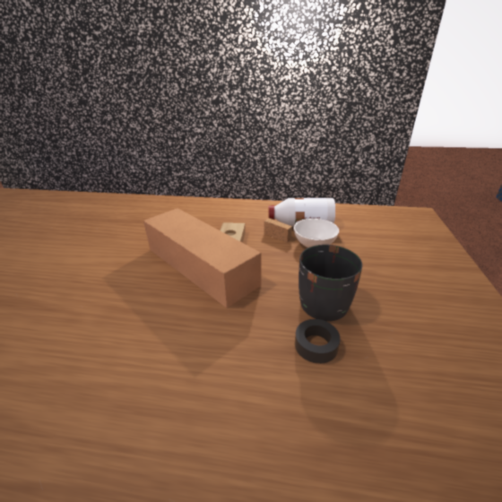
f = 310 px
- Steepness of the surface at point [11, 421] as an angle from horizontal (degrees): 0
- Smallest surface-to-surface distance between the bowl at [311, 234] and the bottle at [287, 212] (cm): 0.8
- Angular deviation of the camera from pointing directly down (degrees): 57
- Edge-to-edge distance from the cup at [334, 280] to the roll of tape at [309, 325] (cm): 1.4
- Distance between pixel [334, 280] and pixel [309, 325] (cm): 6.7
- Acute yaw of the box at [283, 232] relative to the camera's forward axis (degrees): 50
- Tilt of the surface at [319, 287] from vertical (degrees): 1
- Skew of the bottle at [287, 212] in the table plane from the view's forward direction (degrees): 87
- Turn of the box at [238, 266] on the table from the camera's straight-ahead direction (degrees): 44
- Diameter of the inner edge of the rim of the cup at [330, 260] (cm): 7.8
